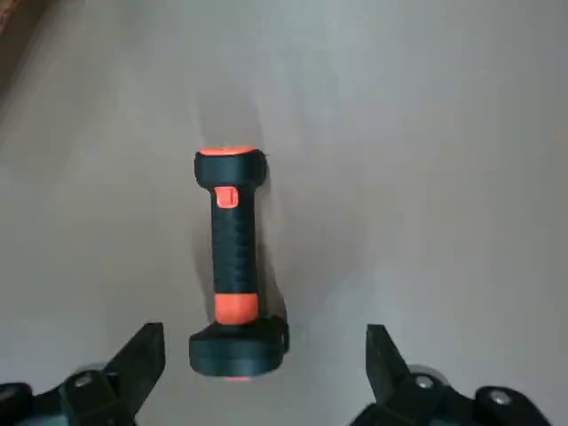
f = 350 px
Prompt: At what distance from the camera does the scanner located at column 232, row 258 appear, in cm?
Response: around 24.0 centimeters

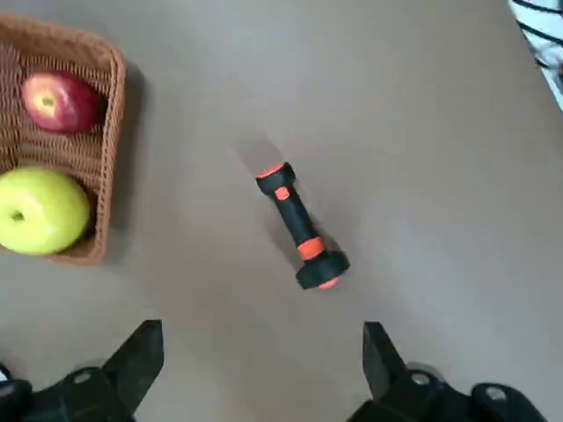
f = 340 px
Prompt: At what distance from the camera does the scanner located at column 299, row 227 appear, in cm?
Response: around 43.1 centimeters

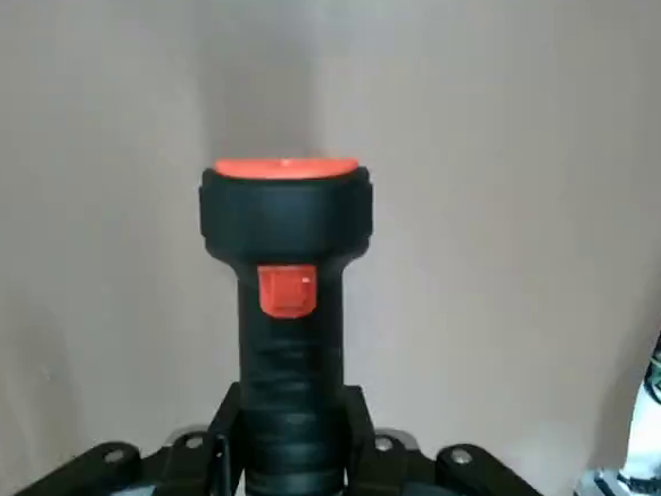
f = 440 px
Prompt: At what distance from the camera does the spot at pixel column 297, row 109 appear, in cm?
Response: around 28.2 centimeters

